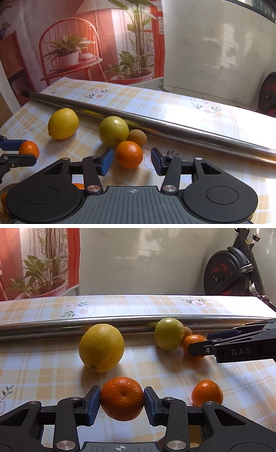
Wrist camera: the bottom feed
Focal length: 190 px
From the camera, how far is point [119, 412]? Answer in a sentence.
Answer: Point [119, 412] sits 13.1 cm from the camera.
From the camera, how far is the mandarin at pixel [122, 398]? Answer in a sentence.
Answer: The mandarin at pixel [122, 398] sits 13.2 cm from the camera.
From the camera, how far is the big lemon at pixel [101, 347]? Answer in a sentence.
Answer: The big lemon at pixel [101, 347] sits 20.9 cm from the camera.
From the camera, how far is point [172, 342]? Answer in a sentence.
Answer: Point [172, 342] sits 26.6 cm from the camera.
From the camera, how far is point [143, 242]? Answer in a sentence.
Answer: Point [143, 242] sits 124.3 cm from the camera.
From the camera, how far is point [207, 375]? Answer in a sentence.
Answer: Point [207, 375] sits 25.7 cm from the camera.
